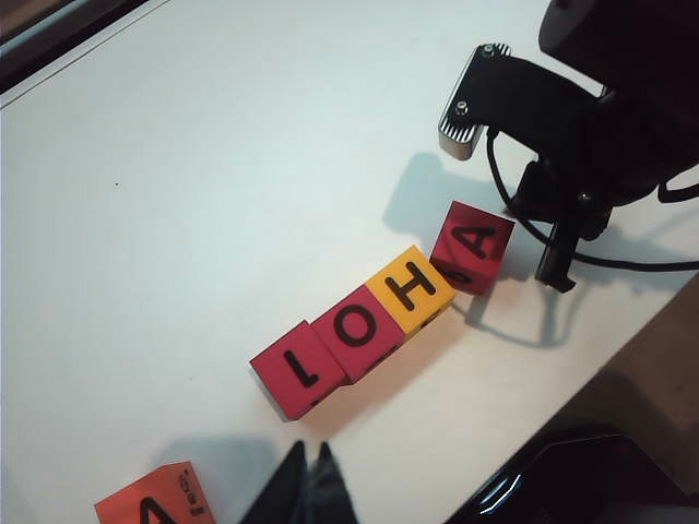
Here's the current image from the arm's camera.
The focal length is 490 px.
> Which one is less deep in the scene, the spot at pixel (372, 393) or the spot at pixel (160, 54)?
The spot at pixel (372, 393)
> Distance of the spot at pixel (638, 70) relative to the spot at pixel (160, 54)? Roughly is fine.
47 cm
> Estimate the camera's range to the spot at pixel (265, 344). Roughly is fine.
42 cm
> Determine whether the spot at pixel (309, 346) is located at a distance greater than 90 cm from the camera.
No
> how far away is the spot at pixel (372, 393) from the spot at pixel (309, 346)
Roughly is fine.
8 cm
